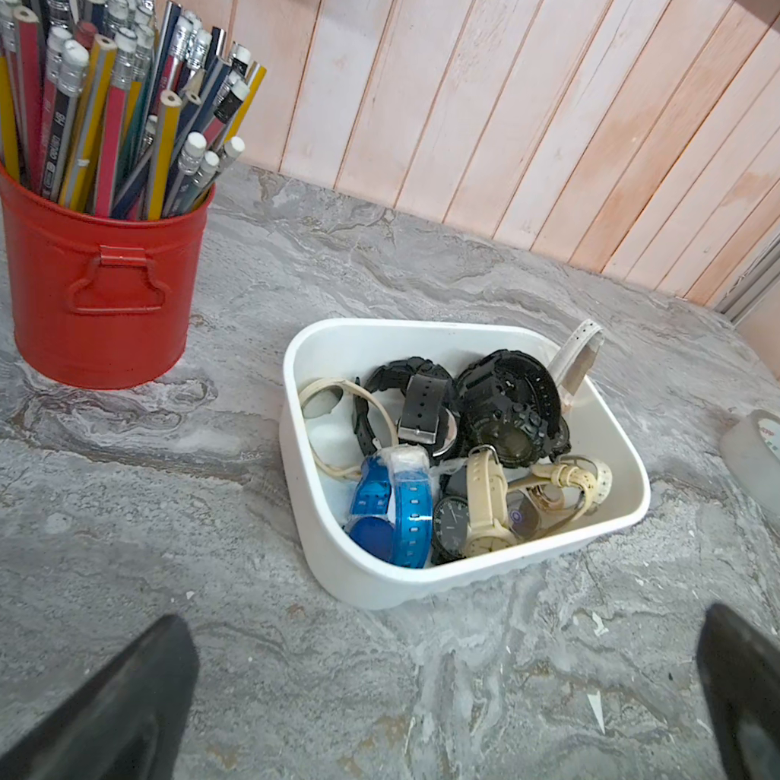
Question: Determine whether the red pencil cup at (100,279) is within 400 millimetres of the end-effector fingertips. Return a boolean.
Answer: True

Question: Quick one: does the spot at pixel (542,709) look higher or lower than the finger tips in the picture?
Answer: Lower

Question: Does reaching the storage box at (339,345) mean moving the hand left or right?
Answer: left

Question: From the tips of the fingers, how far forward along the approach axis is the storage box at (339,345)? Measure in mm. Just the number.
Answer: 229

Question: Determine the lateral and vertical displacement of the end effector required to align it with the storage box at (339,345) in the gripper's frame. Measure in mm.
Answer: 68 left, 62 down

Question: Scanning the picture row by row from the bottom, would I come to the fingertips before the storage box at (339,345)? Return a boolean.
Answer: True

